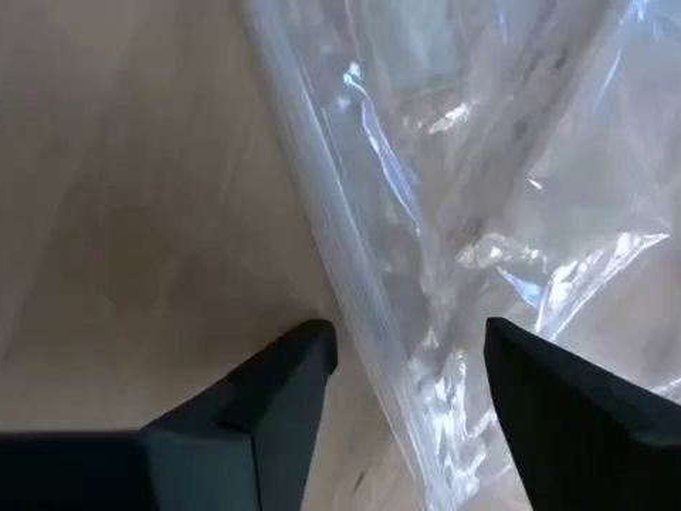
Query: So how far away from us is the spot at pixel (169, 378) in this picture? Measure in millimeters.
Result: 94mm
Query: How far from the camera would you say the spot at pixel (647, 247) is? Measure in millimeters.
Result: 132mm
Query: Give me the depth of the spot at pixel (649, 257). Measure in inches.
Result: 5.3in
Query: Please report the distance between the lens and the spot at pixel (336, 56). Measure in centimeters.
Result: 9.1cm
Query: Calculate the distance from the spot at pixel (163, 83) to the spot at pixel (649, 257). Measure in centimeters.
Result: 13.8cm
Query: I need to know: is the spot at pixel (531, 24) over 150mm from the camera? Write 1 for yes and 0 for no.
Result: 0
